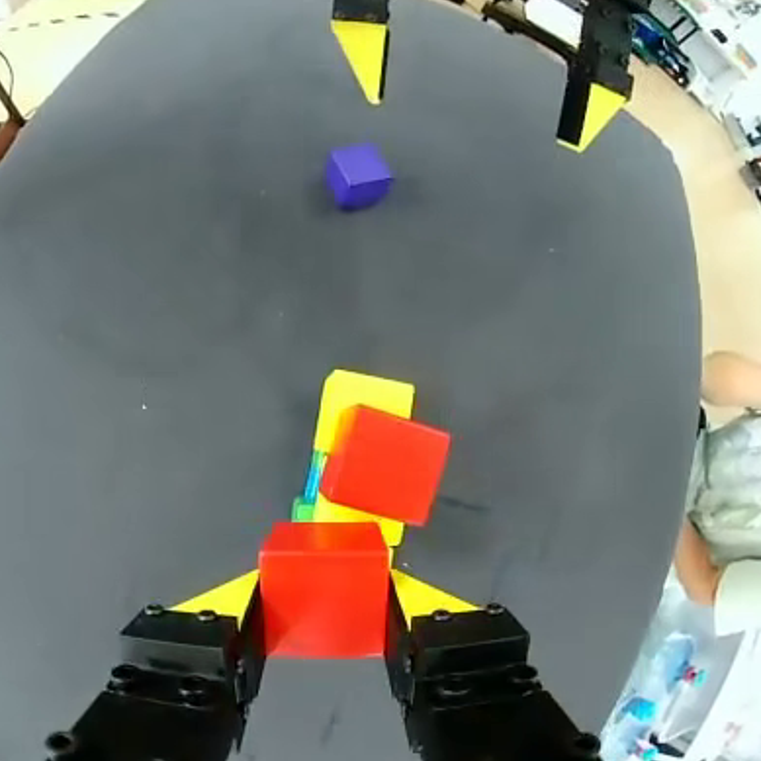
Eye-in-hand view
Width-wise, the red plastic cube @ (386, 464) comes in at 3.2 cm.
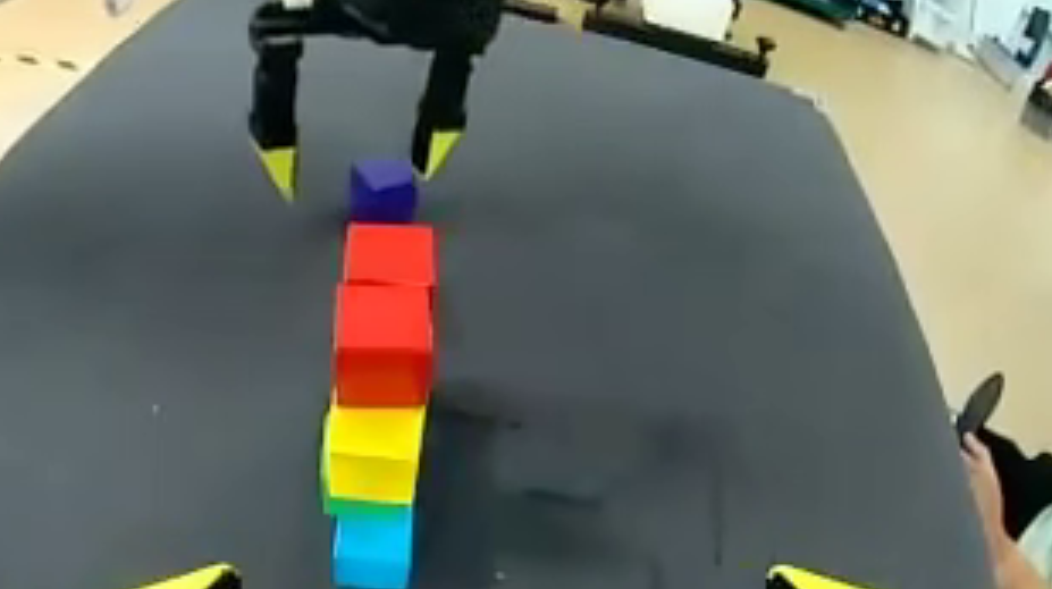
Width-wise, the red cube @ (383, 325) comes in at 2.9 cm.
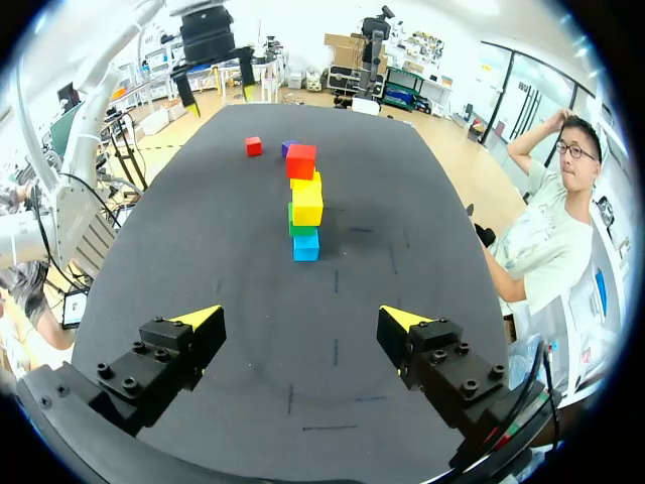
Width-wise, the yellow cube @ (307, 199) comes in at 3.0 cm.
